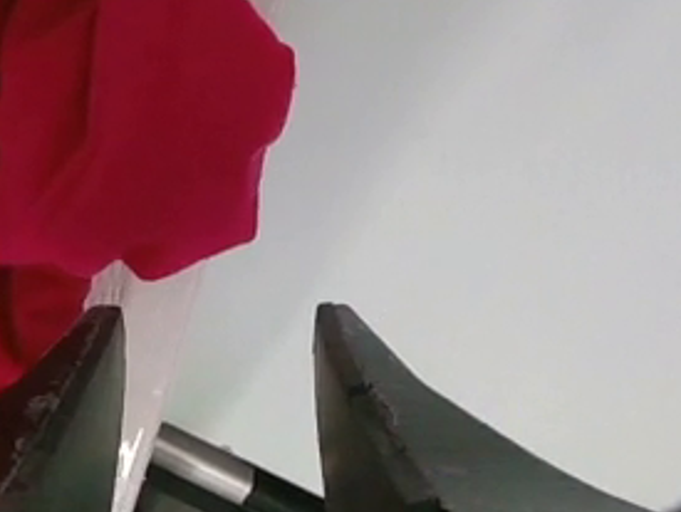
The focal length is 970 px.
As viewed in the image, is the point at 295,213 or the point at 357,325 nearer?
the point at 357,325

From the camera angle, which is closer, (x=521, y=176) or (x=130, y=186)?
(x=130, y=186)

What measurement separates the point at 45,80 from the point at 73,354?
0.208ft

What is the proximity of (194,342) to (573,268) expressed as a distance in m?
0.12

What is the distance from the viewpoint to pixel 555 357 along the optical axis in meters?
0.31

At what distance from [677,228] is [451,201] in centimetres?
6.4

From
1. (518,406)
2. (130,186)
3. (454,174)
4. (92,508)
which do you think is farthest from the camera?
(518,406)

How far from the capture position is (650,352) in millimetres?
307

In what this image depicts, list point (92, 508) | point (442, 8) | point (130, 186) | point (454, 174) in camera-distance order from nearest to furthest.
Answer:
point (92, 508)
point (130, 186)
point (442, 8)
point (454, 174)

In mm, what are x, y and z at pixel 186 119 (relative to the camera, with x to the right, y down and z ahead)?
(-24, -21, 149)

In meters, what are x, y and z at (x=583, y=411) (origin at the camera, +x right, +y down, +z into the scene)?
(0.075, 0.049, 0.317)

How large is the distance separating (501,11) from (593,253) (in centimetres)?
7.8

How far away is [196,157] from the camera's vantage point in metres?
0.15

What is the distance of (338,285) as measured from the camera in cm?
29.8

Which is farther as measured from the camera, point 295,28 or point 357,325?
point 295,28

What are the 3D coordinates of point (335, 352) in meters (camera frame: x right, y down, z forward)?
(-0.001, 0.012, 0.127)

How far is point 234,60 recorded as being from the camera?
14.7cm

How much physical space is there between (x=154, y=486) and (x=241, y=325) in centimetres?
7.0

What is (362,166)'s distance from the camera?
280 mm

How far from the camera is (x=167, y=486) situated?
0.33 meters

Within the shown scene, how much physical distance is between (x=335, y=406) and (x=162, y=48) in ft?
0.20

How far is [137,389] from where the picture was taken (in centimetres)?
18.5

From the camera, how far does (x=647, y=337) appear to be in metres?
0.30
